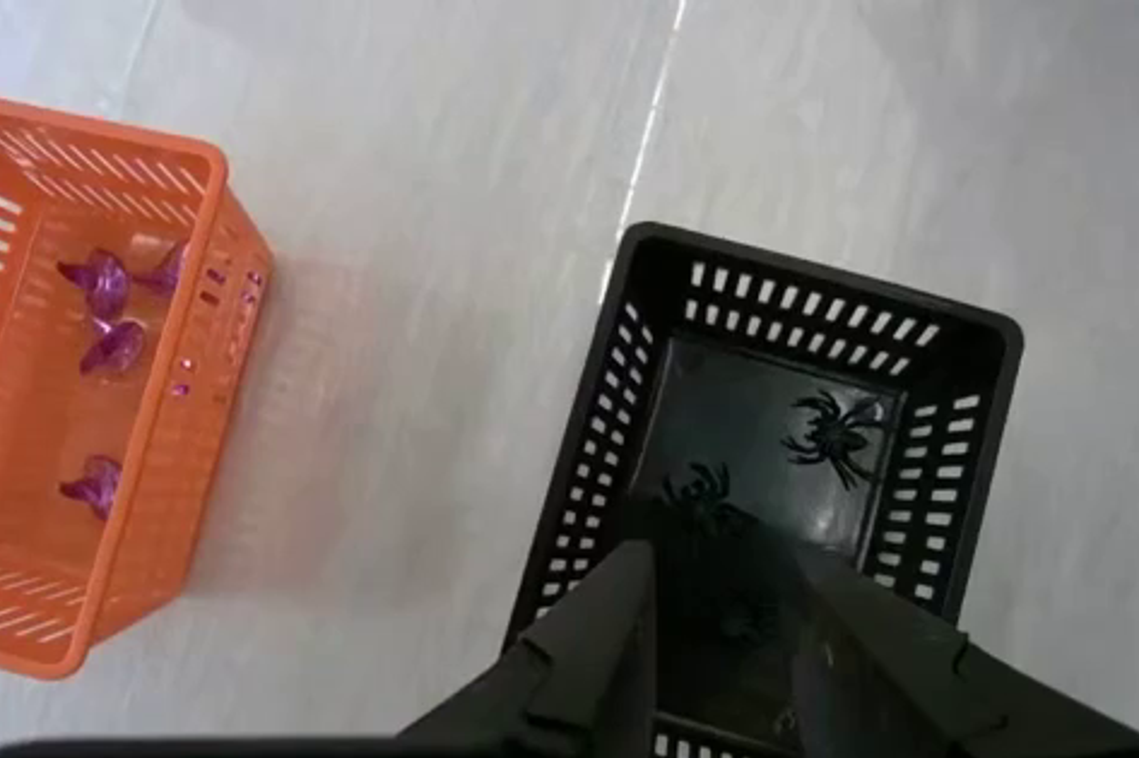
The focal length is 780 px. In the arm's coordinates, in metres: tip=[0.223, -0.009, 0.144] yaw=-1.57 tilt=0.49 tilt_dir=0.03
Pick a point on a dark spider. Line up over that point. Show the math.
Dark spider: pixel (831, 443)
Where the gripper would land: (691, 562)
Offset right in the picture ≈ 0.047 m
Offset up in the picture ≈ 0.038 m
Picture right, in the arm's axes = (cos(yaw), sin(yaw)) = (cos(-1.57), sin(-1.57)) = (0.001, -1.000)
Picture up, in the arm's axes = (-sin(yaw), cos(yaw)) = (1.000, 0.001)
Move = offset right * picture right + offset up * picture up = 0.047 * (0.001, -1.000) + 0.038 * (1.000, 0.001) = (0.038, -0.047) m
New position = tip + move = (0.223, -0.009) + (0.038, -0.047) = (0.261, -0.056) m
Distance to move = sqrt(0.038^2 + (-0.047)^2) = 0.060 m
Already lined up (within 0.02 m)? 0.060 >= 0.02, so no
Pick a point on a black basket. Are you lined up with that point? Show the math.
Black basket: pixel (791, 407)
Where the gripper would land: (691, 562)
Offset right in the picture ≈ 0.034 m
Offset up in the picture ≈ 0.051 m
Picture right, in the arm's axes = (cos(yaw), sin(yaw)) = (cos(-1.57), sin(-1.57)) = (0.001, -1.000)
Picture up, in the arm's axes = (-sin(yaw), cos(yaw)) = (1.000, 0.001)
Move = offset right * picture right + offset up * picture up = 0.034 * (0.001, -1.000) + 0.051 * (1.000, 0.001) = (0.051, -0.034) m
New position = tip + move = (0.223, -0.009) + (0.051, -0.034) = (0.274, -0.043) m
Distance to move = sqrt(0.051^2 + (-0.034)^2) = 0.061 m
Lined up (within 0.02 m)? 0.061 >= 0.02, so no
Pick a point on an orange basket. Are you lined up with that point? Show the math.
Orange basket: pixel (13, 184)
Where the gripper would land: (691, 562)
Offset right in the picture ≈ -0.228 m
Offset up in the picture ≈ 0.127 m
Picture right, in the arm's axes = (cos(yaw), sin(yaw)) = (cos(-1.57), sin(-1.57)) = (0.001, -1.000)
Picture up, in the arm's axes = (-sin(yaw), cos(yaw)) = (1.000, 0.001)
Move = offset right * picture right + offset up * picture up = -0.228 * (0.001, -1.000) + 0.127 * (1.000, 0.001) = (0.127, 0.228) m
New position = tip + move = (0.223, -0.009) + (0.127, 0.228) = (0.350, 0.219) m
Distance to move = sqrt(0.127^2 + 0.228^2) = 0.261 m
Lined up (within 0.02 m)? 0.261 >= 0.02, so no
